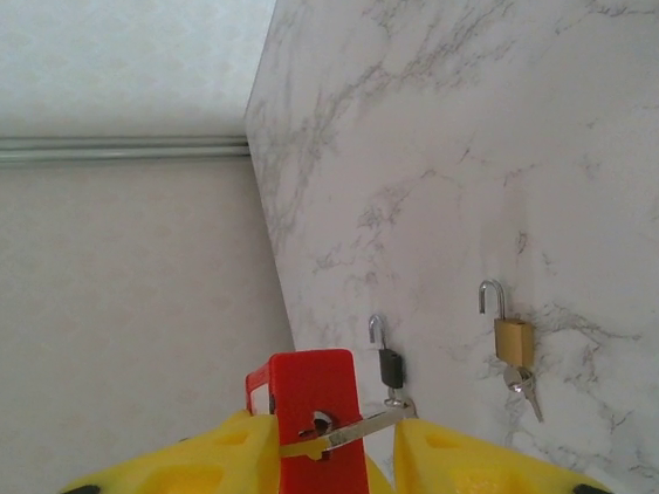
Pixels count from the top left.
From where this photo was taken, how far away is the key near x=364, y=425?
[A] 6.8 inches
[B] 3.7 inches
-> [B] 3.7 inches
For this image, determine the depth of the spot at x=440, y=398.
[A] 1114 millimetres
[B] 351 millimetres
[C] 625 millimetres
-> [B] 351 millimetres
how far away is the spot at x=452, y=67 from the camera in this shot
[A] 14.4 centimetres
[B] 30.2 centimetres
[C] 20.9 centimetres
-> [B] 30.2 centimetres
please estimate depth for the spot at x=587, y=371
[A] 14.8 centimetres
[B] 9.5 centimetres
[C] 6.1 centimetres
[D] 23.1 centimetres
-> [D] 23.1 centimetres
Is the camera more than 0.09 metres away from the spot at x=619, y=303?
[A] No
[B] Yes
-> [B] Yes
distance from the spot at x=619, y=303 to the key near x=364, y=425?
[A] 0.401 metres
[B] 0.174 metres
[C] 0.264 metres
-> [B] 0.174 metres
